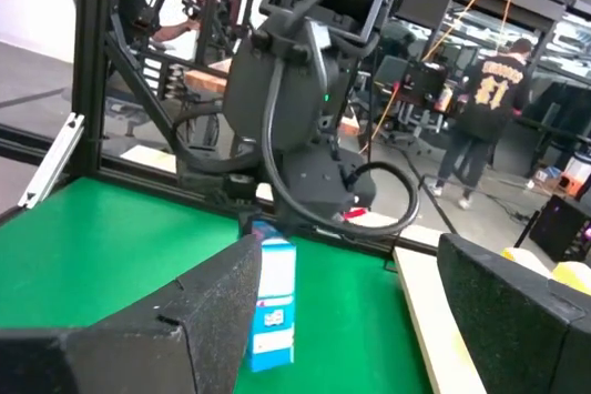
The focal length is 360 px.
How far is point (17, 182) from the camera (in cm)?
52.4
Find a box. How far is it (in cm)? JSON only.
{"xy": [272, 349], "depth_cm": 34.1}
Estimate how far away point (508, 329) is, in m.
0.07
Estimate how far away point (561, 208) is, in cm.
303.8
